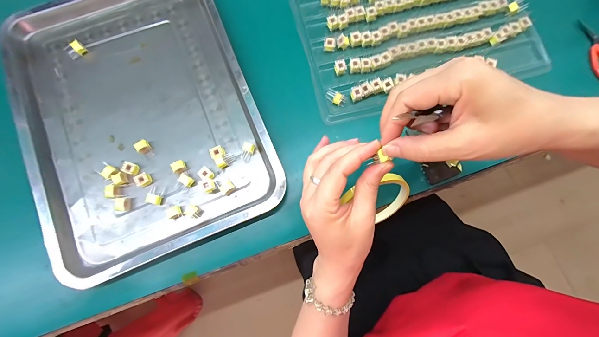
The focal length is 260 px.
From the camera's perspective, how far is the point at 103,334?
0.636 meters

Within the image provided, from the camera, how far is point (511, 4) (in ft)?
1.243

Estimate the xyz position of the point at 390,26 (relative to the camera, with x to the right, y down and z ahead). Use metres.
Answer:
(0.128, -0.199, 0.372)

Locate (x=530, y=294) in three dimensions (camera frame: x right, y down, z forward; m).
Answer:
(0.182, 0.099, 0.208)

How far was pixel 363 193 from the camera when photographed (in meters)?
0.236

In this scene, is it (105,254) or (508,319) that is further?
(105,254)

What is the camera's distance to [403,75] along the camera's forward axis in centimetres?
35.6

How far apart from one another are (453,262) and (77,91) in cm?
59.7

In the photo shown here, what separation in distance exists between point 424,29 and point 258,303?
1103 mm

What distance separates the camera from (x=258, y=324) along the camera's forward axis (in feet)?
3.612

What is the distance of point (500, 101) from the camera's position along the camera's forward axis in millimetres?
171

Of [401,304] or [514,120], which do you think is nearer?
[514,120]

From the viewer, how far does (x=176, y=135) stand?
365 millimetres

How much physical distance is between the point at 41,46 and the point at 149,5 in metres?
0.158

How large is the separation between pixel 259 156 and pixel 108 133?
210 millimetres

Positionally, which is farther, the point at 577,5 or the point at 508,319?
the point at 577,5

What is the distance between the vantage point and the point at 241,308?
1073 mm

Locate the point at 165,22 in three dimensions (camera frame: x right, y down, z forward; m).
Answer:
(-0.199, -0.217, 0.393)

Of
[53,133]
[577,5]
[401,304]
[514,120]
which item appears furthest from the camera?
[577,5]

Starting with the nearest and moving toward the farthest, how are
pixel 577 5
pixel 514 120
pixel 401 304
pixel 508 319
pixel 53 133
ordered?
pixel 514 120, pixel 508 319, pixel 401 304, pixel 53 133, pixel 577 5

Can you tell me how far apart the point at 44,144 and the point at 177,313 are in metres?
0.738

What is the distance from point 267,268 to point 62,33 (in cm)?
92.3

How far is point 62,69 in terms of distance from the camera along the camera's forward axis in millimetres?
374
